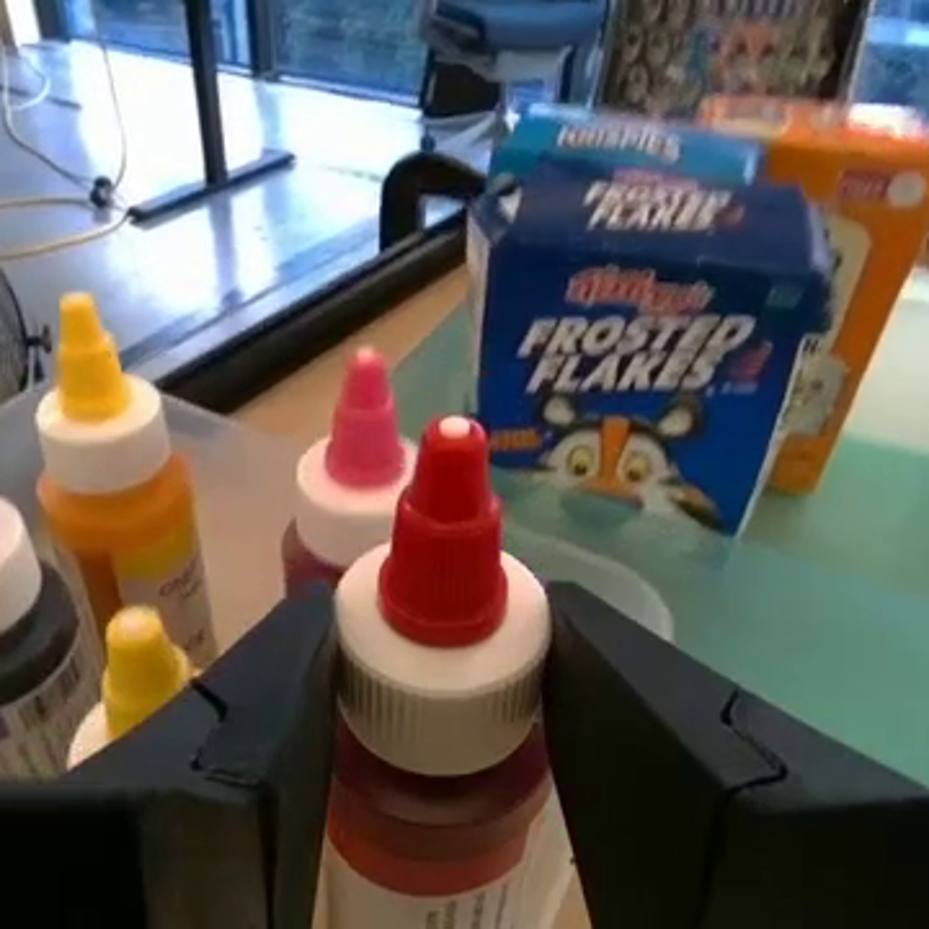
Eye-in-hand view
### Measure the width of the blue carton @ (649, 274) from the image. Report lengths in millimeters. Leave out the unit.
76

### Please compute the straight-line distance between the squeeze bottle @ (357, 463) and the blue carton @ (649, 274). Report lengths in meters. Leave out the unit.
0.086

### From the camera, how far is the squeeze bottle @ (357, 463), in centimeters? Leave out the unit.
15.7

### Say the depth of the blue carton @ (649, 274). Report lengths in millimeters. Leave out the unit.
190

